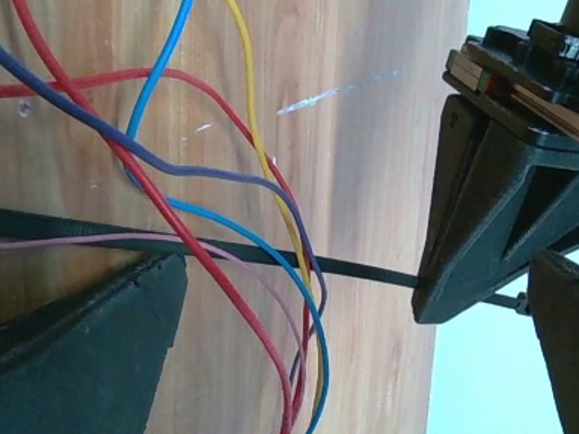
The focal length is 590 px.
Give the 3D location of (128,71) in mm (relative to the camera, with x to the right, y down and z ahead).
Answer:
(-35, -32, 133)

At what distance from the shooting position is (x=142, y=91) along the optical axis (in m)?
0.130

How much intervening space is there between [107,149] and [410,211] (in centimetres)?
29.1

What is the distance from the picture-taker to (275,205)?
0.211 metres

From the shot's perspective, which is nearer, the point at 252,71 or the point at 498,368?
the point at 252,71

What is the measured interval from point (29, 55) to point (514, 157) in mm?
121

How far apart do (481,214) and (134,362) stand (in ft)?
0.346

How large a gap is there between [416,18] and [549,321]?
0.846 feet

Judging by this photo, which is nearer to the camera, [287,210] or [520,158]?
[520,158]

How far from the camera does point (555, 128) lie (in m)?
0.153

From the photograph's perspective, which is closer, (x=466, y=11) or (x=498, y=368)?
(x=466, y=11)

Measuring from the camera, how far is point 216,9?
161mm

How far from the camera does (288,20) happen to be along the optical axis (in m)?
0.198

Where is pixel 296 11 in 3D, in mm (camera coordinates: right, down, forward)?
(3, -72, 202)

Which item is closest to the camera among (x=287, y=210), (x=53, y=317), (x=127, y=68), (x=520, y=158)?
(x=53, y=317)

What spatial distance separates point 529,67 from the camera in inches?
6.58

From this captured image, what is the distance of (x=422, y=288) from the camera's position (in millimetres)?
202

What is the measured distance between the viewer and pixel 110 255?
139 millimetres

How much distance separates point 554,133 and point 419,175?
0.832 ft

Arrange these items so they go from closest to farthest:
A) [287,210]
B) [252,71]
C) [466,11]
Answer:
[252,71]
[287,210]
[466,11]

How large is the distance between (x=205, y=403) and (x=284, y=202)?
70 mm

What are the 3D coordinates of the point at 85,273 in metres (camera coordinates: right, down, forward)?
(-0.043, 0.012, 0.132)

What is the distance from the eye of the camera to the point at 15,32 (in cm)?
10.8
